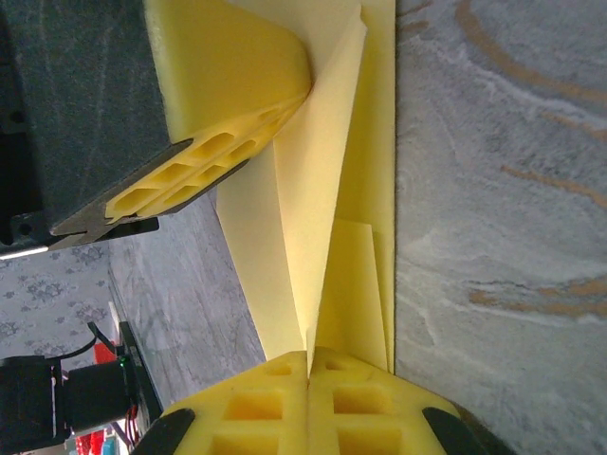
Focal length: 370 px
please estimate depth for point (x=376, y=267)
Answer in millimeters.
83 mm.
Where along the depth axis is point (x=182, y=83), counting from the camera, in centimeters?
7.4 cm.
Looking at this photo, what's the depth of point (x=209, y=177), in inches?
4.4 in.
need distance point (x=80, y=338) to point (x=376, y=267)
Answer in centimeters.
73.2 cm.
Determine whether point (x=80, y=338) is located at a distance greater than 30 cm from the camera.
Yep.
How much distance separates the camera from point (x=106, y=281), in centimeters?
65.7 cm.
